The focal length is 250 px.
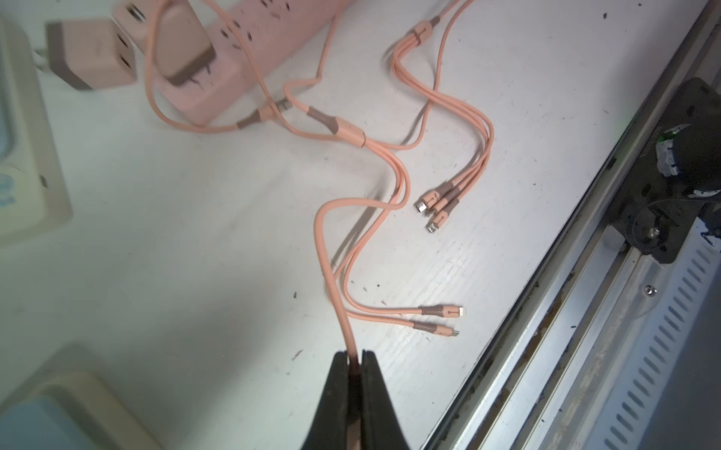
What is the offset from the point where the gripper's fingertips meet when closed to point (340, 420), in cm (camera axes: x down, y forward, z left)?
(-0.3, -3.2, 0.4)

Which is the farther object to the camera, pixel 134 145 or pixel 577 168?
pixel 577 168

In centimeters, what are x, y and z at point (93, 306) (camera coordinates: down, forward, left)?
(5.9, 18.6, 19.4)

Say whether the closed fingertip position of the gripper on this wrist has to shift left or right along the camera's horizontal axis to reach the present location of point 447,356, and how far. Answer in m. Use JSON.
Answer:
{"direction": "right", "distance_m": 0.075}

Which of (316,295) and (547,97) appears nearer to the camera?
(316,295)

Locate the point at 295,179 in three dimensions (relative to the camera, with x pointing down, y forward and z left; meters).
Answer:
(-0.034, 0.218, 0.053)

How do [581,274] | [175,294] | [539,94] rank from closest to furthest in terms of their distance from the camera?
1. [175,294]
2. [581,274]
3. [539,94]

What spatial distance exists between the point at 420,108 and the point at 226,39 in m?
0.174

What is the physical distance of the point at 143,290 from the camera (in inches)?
7.54

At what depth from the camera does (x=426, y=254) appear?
220mm

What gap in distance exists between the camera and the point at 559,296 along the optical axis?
22.8 cm

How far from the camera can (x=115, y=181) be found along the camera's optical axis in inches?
7.95

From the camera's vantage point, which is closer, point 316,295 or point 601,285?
point 316,295

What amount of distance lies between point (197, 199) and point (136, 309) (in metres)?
0.088

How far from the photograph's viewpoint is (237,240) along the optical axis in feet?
0.672

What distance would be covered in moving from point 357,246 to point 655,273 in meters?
0.283

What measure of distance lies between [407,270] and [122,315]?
0.722 feet

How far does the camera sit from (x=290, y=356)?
7.69 inches

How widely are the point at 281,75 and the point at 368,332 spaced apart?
0.742 ft

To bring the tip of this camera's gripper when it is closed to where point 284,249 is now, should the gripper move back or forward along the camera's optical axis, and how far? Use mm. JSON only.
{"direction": "forward", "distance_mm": 112}

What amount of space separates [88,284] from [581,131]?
457 millimetres

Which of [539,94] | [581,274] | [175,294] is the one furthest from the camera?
[539,94]

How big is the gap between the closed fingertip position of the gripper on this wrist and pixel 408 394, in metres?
0.138

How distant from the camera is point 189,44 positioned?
0.176 meters

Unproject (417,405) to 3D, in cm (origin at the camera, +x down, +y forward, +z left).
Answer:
(13.6, 20.0, -4.9)

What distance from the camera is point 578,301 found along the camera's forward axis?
0.229 meters

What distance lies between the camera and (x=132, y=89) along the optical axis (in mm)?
216
